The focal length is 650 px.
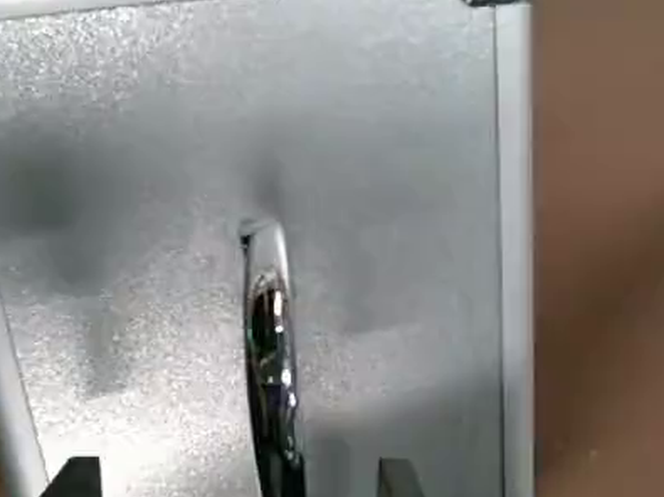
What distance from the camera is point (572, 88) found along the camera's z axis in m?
0.35

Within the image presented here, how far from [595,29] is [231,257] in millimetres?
264

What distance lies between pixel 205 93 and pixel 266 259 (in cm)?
4.2

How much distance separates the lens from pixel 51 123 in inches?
5.70

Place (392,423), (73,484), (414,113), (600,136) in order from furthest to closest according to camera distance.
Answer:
(600,136) → (392,423) → (414,113) → (73,484)

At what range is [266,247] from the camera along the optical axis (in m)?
0.16

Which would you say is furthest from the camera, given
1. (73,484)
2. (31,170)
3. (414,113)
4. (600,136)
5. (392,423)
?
(600,136)

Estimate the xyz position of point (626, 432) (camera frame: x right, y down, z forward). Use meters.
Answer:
(0.181, 0.114, 0.414)

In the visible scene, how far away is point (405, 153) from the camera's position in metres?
0.17

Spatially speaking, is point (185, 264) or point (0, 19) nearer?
point (0, 19)

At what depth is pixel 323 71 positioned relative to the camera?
159 mm

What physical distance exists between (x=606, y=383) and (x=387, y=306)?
0.28 m

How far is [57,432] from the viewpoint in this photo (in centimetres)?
16.2

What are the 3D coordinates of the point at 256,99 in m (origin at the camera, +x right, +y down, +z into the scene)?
(-0.018, -0.035, 0.156)

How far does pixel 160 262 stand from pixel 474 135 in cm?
8.6

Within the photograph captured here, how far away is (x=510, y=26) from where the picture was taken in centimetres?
16.7

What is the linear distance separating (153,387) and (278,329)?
43 millimetres

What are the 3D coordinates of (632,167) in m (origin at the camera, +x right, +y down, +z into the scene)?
(0.162, -0.044, 0.368)

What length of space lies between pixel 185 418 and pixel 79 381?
0.097ft

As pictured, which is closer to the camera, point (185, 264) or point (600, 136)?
point (185, 264)

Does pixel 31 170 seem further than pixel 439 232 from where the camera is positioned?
No

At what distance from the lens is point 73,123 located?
0.15 m

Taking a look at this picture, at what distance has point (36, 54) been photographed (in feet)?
0.46
